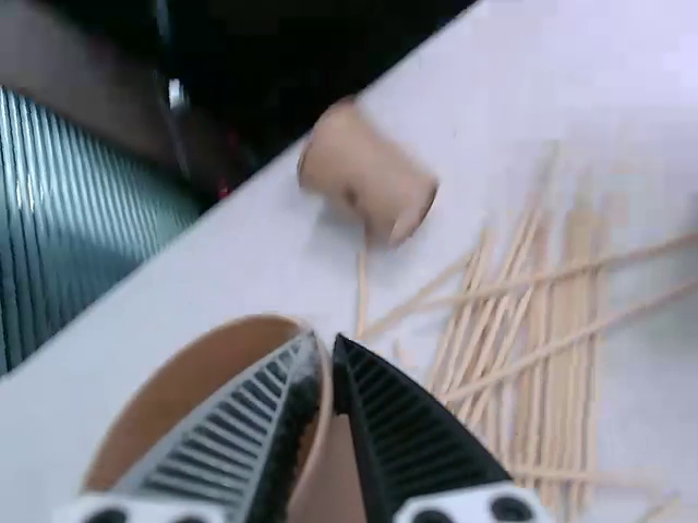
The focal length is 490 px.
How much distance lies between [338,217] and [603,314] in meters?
0.18

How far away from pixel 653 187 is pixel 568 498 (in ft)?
0.62

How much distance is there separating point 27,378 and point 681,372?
50.5 cm

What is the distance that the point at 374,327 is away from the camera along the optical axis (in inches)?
13.59

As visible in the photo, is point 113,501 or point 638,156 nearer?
point 113,501

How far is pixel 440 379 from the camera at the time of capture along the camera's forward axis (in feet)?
1.06

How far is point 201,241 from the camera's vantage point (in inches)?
16.07

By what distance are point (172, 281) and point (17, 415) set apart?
197mm

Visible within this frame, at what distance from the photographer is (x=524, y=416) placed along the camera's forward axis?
11.84 inches

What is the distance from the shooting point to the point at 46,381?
1.446ft

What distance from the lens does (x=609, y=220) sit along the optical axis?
304 millimetres

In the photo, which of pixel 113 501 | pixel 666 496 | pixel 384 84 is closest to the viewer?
pixel 113 501

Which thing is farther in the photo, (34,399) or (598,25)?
(34,399)

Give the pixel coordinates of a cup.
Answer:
(187, 386)

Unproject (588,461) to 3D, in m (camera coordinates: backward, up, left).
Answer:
(-0.287, -0.118, -0.144)

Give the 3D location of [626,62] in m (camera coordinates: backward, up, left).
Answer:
(-0.311, 0.122, -0.180)

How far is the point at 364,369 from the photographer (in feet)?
0.41

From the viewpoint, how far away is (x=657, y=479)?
0.896 ft
